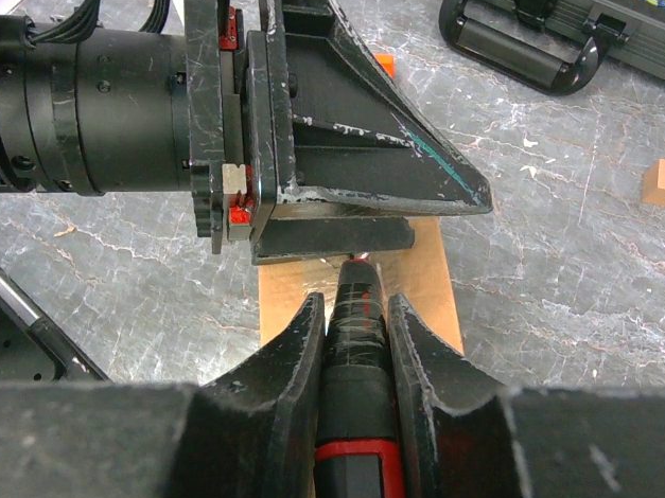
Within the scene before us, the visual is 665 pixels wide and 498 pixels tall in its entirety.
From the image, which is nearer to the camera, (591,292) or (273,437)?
(273,437)

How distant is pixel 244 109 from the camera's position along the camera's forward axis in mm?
151

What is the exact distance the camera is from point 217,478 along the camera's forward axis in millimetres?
46

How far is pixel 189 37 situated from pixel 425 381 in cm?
12.7

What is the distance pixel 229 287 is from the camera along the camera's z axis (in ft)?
1.201

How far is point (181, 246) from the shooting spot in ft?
1.255

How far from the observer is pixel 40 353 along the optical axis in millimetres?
362

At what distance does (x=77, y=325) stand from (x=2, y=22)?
0.284 metres

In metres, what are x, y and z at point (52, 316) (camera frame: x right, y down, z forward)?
(-0.224, 0.054, 0.382)

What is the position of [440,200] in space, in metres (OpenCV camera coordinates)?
(0.036, -0.016, 0.152)

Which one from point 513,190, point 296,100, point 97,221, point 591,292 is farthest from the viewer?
point 97,221

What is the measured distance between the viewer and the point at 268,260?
0.717 feet

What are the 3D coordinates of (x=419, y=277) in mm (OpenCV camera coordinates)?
(44, 14, 226)

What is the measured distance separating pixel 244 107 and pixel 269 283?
0.107 metres

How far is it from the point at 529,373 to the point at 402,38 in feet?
0.999

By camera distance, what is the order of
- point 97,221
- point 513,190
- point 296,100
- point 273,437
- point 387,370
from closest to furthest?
point 273,437
point 387,370
point 296,100
point 513,190
point 97,221

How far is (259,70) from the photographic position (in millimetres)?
128

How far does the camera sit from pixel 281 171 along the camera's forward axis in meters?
0.124

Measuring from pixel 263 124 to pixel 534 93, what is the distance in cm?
32.7

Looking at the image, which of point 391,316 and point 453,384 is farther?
point 391,316

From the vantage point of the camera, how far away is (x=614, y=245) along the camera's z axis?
1.078 feet

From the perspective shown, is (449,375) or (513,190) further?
(513,190)

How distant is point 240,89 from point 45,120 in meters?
0.059
